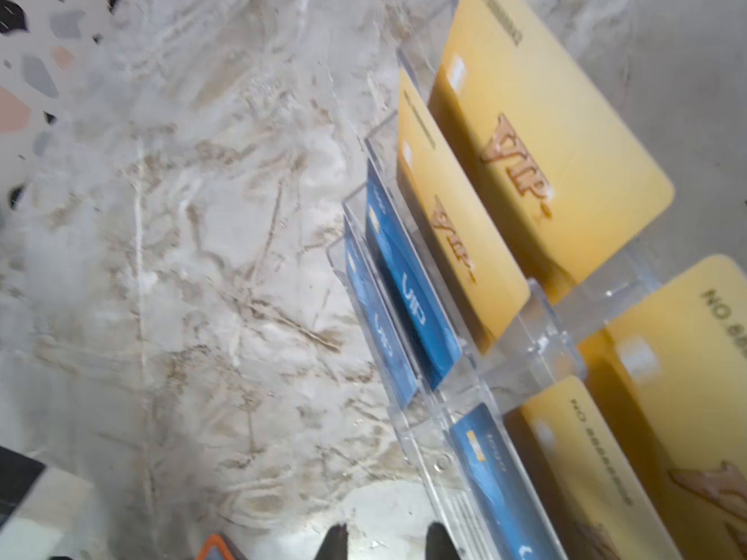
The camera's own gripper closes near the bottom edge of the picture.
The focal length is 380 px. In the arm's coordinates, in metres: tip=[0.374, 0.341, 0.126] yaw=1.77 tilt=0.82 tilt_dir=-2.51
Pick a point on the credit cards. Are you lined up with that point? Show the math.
Credit cards: pixel (551, 157)
Going straight down, the gripper lands at: (471, 492)
Error right in the image ≈ 0.049 m
Error up in the image ≈ 0.089 m
Image right, in the arm's axes = (cos(yaw), sin(yaw)) = (cos(1.77), sin(1.77)) = (-0.198, 0.980)
Image up, in the arm's axes = (-sin(yaw), cos(yaw)) = (-0.980, -0.198)
Move = error right · image right + error up · image up = 0.049 · (-0.198, 0.980) + 0.089 · (-0.980, -0.198) = (-0.097, 0.030) m
Goal = tip + move = (0.374, 0.341) + (-0.097, 0.030) = (0.277, 0.371) m
Length of the move = √((-0.097)² + 0.030²) = 0.102 m
Lined up (within 0.02 m)? 0.102 ≥ 0.02, so no
